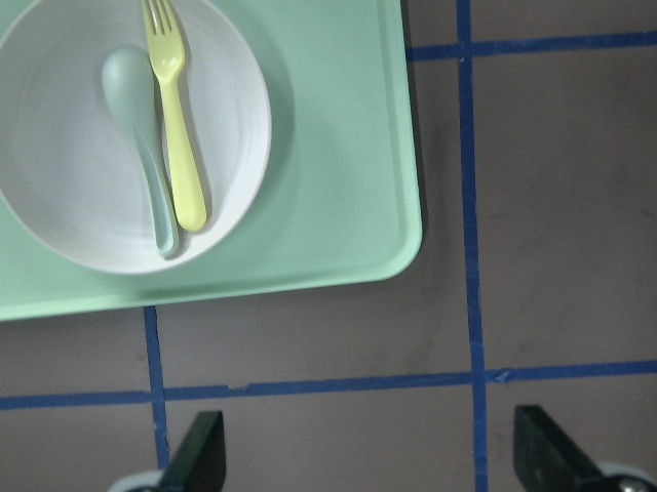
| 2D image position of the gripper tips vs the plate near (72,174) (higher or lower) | lower |
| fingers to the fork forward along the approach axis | 186 millimetres |
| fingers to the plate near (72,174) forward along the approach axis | 190 millimetres |
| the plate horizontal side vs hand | left |
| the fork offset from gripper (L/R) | 129 millimetres to the left |
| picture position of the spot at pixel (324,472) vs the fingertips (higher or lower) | lower |
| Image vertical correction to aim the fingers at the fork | up |
